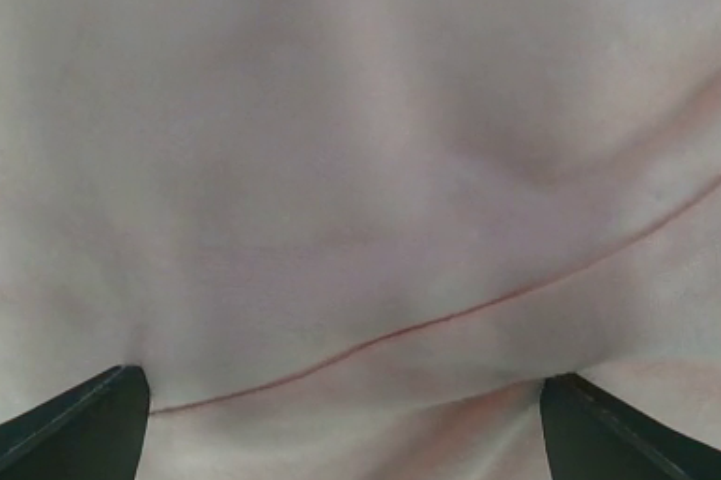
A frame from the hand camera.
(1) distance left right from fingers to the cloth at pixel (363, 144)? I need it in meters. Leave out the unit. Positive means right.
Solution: 0.005
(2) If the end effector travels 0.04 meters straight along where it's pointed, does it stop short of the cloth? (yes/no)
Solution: No.
